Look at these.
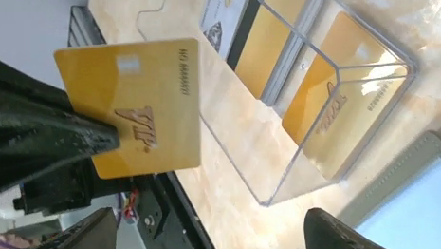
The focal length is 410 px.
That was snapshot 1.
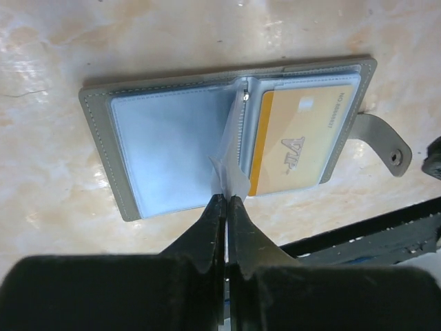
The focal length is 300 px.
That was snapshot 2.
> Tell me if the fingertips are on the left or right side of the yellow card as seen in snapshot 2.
Left.
